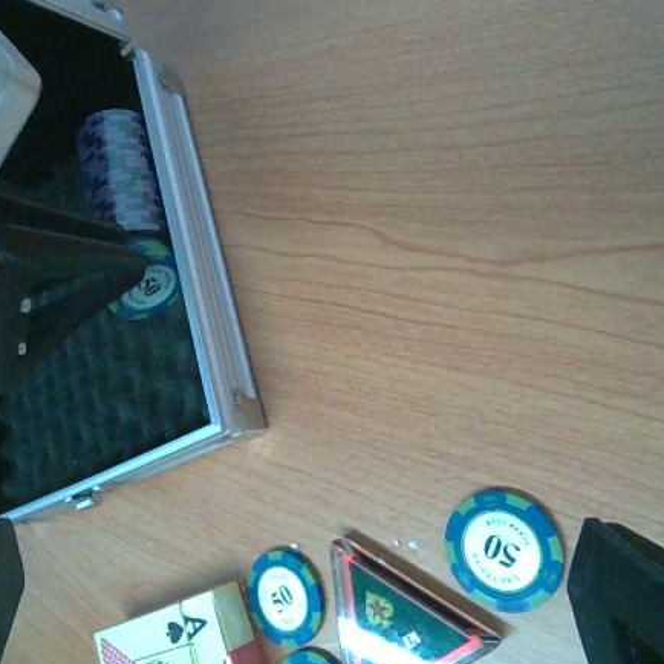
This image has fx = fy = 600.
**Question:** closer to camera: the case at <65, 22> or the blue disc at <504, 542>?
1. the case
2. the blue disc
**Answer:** 2

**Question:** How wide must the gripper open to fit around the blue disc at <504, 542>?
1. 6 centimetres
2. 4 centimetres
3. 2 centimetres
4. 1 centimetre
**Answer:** 2

